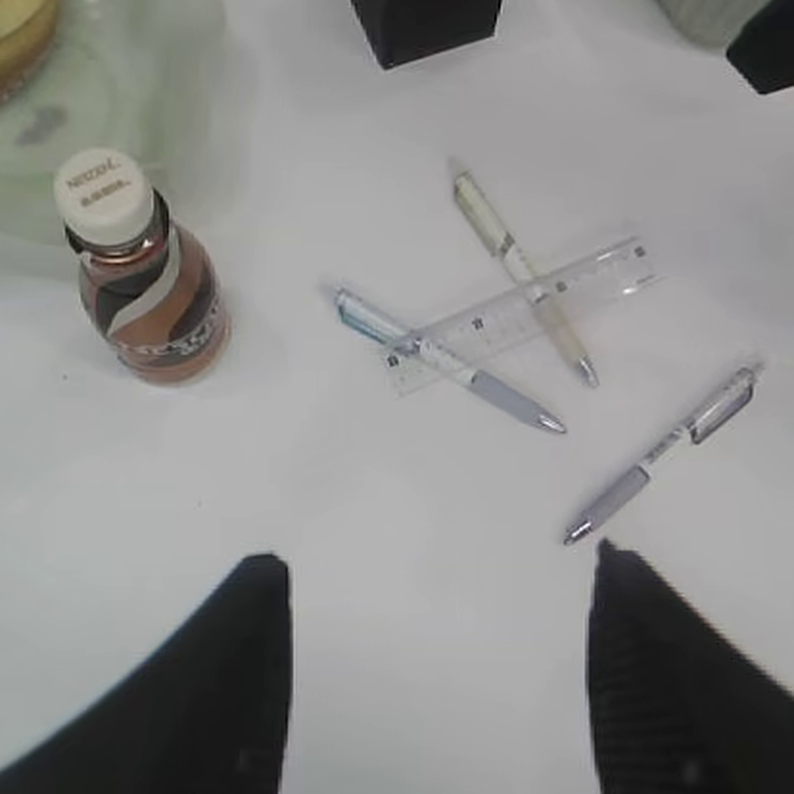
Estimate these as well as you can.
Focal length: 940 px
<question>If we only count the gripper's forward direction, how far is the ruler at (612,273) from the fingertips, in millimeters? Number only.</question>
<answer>403</answer>
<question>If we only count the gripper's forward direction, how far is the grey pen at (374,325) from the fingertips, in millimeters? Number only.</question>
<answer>370</answer>
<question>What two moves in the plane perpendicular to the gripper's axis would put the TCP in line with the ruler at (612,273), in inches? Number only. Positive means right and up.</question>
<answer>(+3.9, -2.5)</answer>
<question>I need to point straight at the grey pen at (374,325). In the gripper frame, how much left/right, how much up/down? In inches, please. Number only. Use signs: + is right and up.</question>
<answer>(-1.2, -3.3)</answer>
